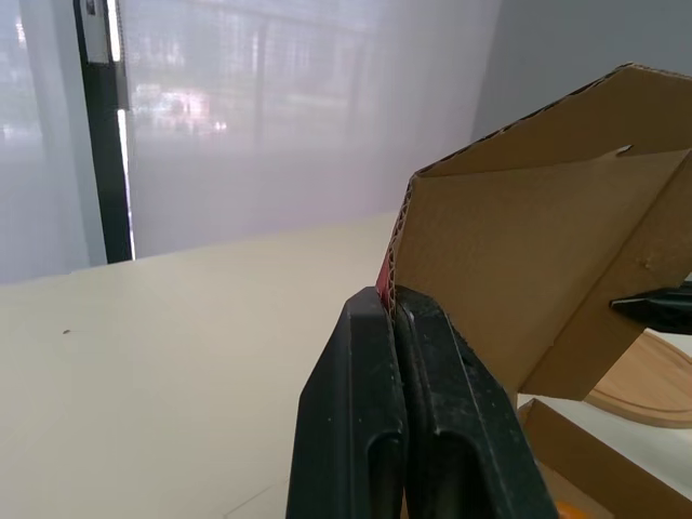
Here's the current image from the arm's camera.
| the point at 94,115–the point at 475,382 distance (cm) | 74.2 |
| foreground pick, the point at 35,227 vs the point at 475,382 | point at 475,382 |
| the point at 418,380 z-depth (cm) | 6.3 |
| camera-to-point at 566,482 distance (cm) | 31.4 |
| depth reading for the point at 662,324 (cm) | 25.4 |
